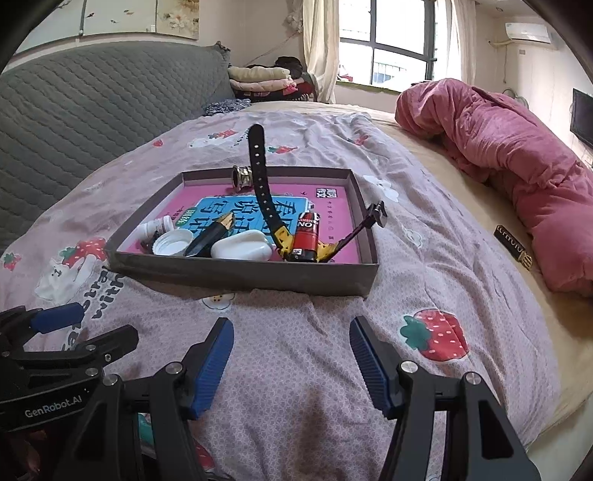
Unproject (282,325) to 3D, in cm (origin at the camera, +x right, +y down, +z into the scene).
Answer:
(-1.2, 7.1, 18.5)

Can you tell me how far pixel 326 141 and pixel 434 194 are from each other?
338 millimetres

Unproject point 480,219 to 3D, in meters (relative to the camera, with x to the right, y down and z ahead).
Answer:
(0.357, -0.050, 0.350)

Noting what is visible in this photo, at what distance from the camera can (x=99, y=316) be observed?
16.8 cm

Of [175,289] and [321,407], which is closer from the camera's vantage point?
[321,407]

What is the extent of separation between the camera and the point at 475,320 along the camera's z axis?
177mm

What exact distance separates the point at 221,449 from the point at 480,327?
0.255 m

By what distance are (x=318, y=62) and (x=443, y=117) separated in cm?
208.5

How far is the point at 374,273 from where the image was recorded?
18.7 centimetres

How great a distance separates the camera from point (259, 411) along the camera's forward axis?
0.124m

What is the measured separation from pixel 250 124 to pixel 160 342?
80.4 cm

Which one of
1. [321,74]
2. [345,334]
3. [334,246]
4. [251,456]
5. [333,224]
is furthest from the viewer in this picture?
[321,74]

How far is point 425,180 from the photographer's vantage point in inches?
18.04

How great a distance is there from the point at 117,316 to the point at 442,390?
26.0 centimetres

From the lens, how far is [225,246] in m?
0.218

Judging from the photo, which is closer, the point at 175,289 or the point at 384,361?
the point at 384,361

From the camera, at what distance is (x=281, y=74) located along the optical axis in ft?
5.122

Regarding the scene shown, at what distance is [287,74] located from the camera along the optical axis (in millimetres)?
1612

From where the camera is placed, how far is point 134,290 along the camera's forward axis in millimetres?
204

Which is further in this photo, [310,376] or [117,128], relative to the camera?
[117,128]

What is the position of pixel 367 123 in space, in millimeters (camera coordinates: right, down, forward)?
(238, -403, 697)

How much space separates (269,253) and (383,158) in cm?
41.8

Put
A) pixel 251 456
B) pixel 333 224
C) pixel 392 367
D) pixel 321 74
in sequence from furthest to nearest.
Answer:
pixel 321 74
pixel 333 224
pixel 251 456
pixel 392 367
